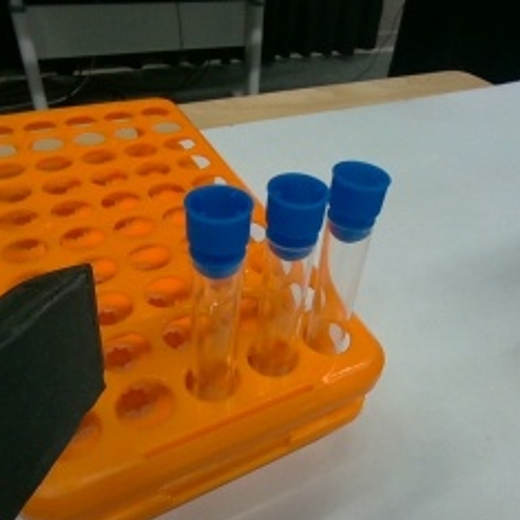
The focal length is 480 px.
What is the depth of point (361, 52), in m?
2.586
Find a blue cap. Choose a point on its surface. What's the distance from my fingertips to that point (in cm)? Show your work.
Where the fingertips would meet: pixel (331, 298), depth: about 11.4 cm
Blue cap: pixel (220, 204), depth: about 11.8 cm
Ahead = object depth - fingertip depth = 11.8 - 11.4 = 0.4 cm
Right of the fingertips: about -2.7 cm
Down from the fingertips: about -2.3 cm
Distance = sqrt(ahead^2 + right^2 + down^2) = sqrt(0.4^2 + (-2.7)^2 + (-2.3)^2) = 3.6 cm
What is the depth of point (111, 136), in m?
0.275
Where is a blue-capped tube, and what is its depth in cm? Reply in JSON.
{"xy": [359, 180], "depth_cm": 13.3}
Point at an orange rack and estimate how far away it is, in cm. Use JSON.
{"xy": [82, 173], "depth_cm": 24.3}
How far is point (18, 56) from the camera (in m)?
1.835
